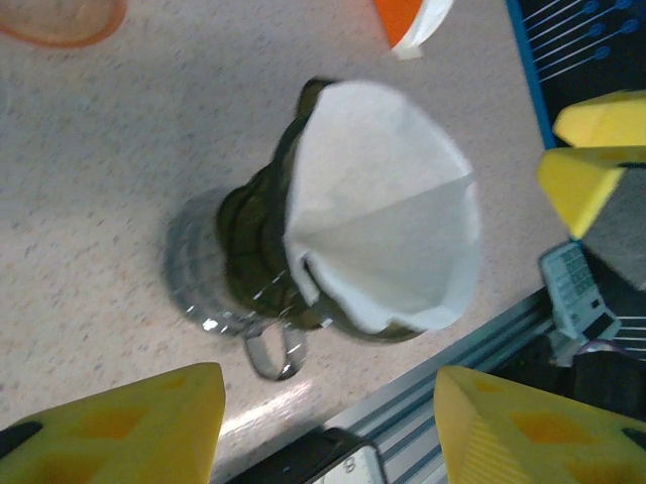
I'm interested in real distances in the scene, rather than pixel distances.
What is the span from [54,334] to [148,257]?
0.072 m

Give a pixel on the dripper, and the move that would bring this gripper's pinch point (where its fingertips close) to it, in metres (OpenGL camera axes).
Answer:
(257, 257), offset (-0.036, 0.026, -0.116)

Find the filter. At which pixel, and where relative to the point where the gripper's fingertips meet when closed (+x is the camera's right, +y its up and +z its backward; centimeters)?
[379, 232], offset (2.5, 3.9, -9.3)

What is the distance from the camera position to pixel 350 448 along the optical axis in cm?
29.6

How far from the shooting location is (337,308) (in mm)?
132

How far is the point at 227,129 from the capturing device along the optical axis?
321 millimetres

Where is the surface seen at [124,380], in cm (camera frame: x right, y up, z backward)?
(-12.9, -9.0, -25.3)

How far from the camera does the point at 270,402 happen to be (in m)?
0.307

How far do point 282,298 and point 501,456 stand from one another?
15.7 cm

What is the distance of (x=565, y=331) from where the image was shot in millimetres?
559

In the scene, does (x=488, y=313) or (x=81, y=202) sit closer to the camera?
(x=81, y=202)

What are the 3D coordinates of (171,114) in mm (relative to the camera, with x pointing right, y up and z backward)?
(-115, 96, -296)

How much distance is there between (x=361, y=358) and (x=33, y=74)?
1.082ft

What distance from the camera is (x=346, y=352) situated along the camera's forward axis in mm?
355

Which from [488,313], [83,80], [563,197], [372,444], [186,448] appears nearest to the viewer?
[186,448]

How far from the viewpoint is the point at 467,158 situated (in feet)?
1.670

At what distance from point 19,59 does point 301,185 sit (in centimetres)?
23.4

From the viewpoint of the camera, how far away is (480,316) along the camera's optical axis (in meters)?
0.476

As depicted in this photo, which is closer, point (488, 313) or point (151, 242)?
point (151, 242)
